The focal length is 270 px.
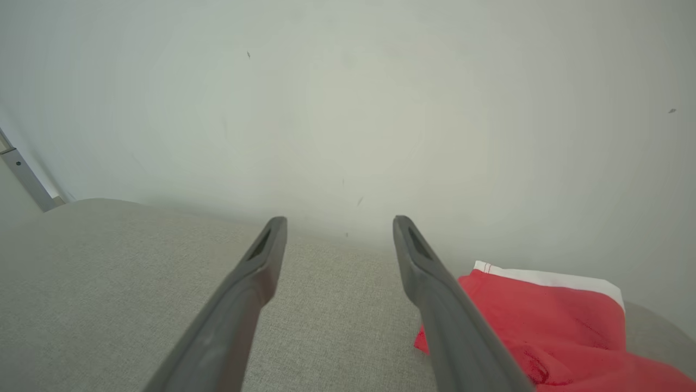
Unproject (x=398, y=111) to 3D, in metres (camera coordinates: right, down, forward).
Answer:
(0.075, -0.119, 0.387)

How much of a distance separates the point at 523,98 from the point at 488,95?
0.04 metres

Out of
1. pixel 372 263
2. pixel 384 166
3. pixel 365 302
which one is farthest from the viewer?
pixel 384 166

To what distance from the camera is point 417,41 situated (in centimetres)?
33.4

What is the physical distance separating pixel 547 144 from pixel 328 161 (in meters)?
0.32

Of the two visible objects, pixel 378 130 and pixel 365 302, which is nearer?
pixel 365 302

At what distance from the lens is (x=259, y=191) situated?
558 millimetres

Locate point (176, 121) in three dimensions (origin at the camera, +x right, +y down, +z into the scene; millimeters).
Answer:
(-336, -145, 524)

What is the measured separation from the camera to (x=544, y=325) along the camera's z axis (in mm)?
221

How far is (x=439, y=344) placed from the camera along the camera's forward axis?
64 mm

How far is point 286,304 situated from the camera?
305 millimetres

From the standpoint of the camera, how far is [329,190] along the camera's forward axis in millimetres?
502

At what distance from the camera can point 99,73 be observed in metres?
0.53

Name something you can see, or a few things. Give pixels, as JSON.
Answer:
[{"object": "white band", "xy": [549, 279]}]

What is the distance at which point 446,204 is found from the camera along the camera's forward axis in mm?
446

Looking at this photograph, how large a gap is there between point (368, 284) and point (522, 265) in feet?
1.02

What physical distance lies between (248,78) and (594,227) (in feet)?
1.91
